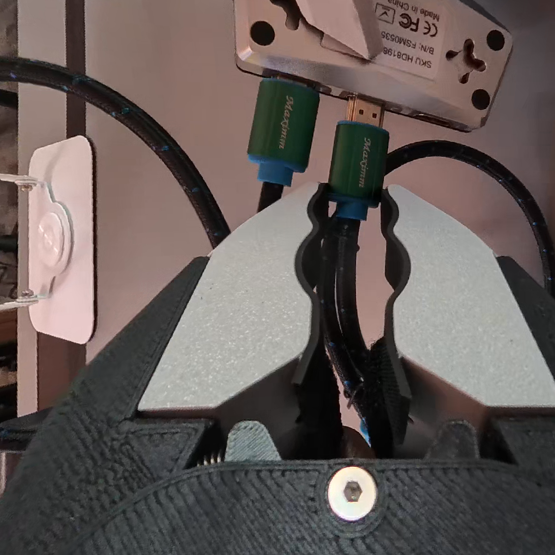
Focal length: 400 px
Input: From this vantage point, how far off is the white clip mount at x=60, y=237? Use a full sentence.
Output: The white clip mount at x=60, y=237 sits 50.4 cm from the camera.
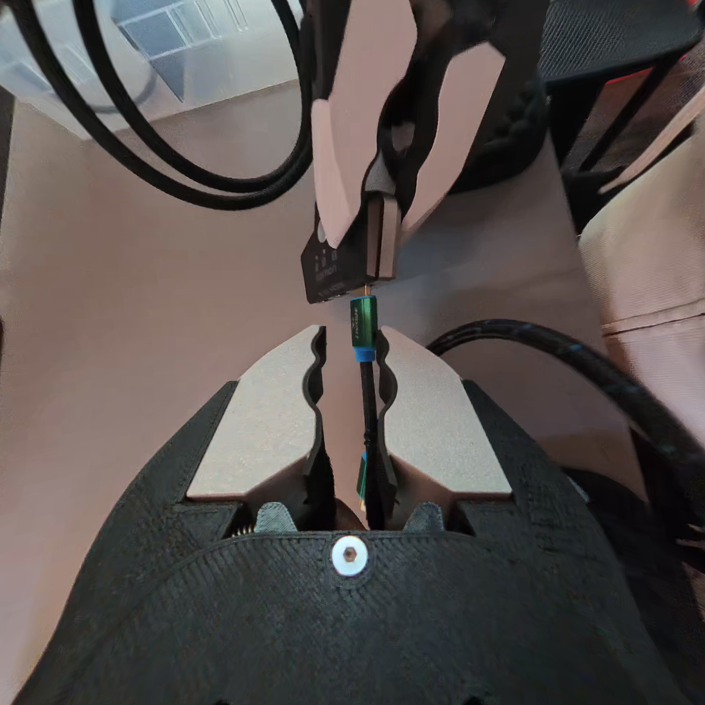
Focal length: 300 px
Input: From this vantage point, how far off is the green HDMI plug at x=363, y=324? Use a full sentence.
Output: The green HDMI plug at x=363, y=324 sits 14.1 cm from the camera.
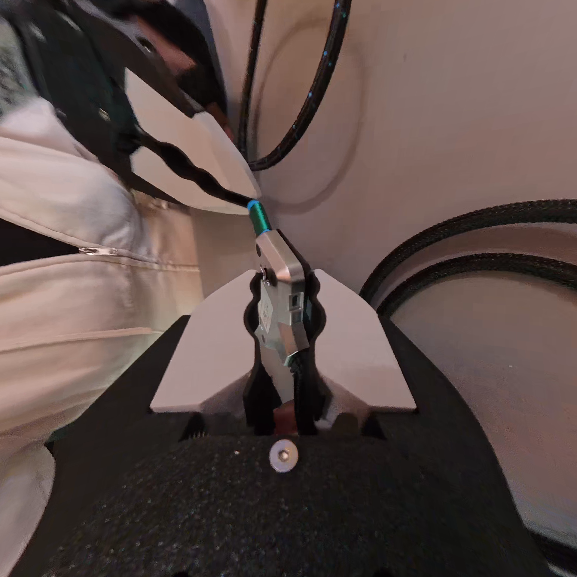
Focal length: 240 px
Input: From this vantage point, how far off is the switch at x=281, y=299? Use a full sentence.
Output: The switch at x=281, y=299 sits 12.4 cm from the camera.
